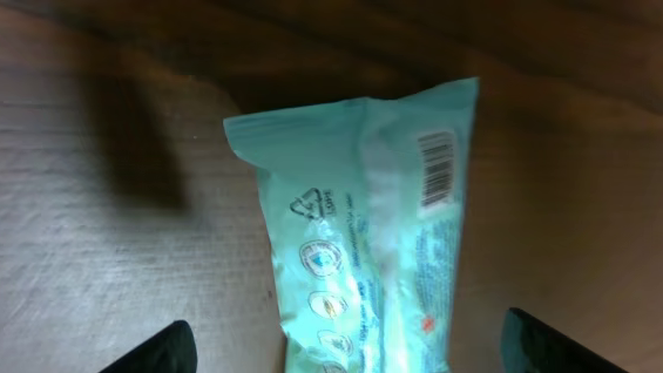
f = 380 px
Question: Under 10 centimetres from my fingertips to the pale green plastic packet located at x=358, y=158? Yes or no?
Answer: yes

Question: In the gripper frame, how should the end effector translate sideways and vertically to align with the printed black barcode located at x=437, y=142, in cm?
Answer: right by 3 centimetres; up by 4 centimetres

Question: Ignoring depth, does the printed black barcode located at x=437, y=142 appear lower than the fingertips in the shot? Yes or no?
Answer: no

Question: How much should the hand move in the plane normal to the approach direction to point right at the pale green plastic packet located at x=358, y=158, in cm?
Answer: right by 1 centimetre / up by 4 centimetres

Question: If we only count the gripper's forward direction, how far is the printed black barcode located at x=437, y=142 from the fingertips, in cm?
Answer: 5 centimetres

